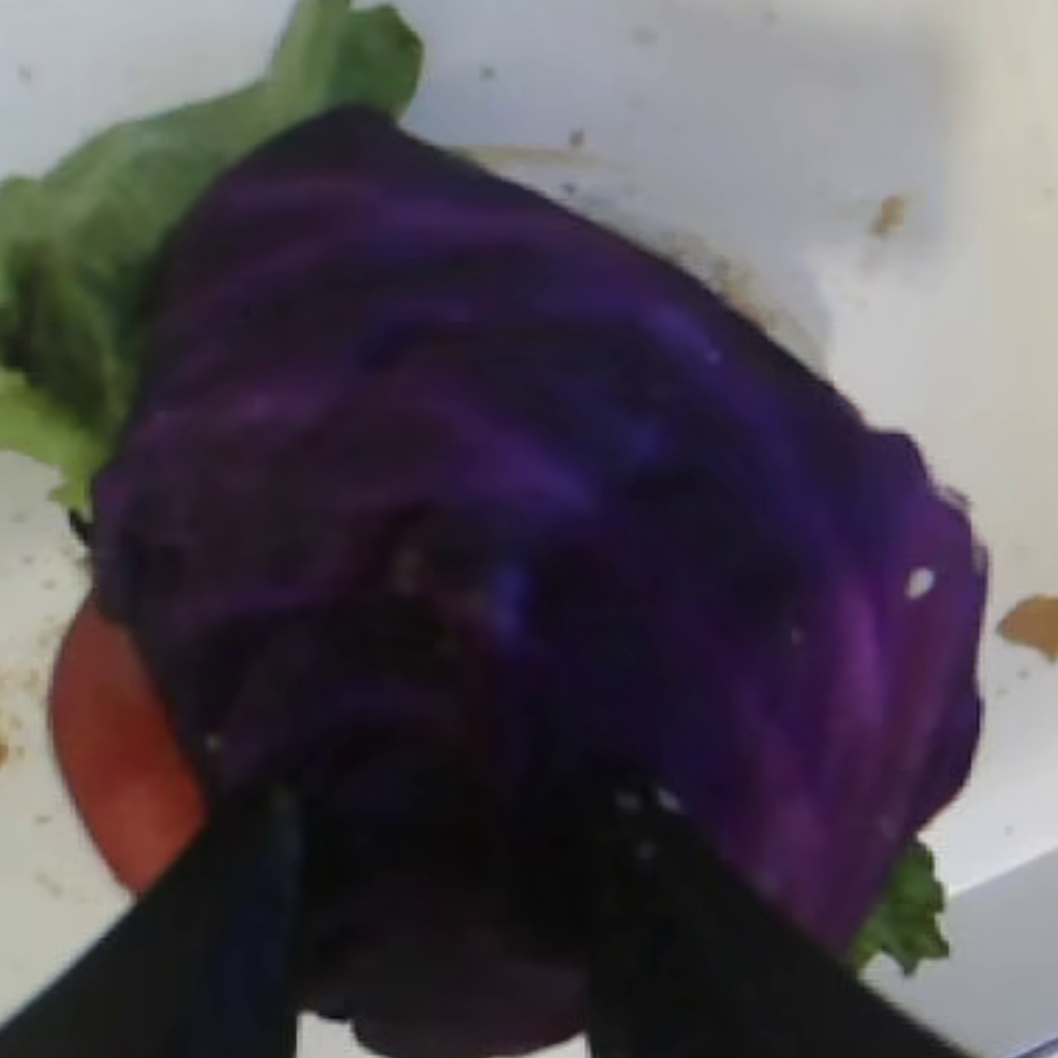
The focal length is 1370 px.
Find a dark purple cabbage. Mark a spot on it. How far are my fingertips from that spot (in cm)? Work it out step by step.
Where the fingertips would meet: at (448, 888), depth ≈ 12.1 cm
Dark purple cabbage: at (480, 530), depth ≈ 10.9 cm
Ahead = object depth - fingertip depth = 10.9 - 12.1 = -1.2 cm
Right of the fingertips ≈ 0.2 cm
Down from the fingertips ≈ -3.1 cm
Straight-line distance = sqrt(ahead^2 + right^2 + down^2) = sqrt((-1.2)^2 + 0.2^2 + (-3.1)^2) = 3.3 cm
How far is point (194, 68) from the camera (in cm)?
15.1
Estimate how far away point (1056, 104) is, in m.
0.17
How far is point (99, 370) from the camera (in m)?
0.14
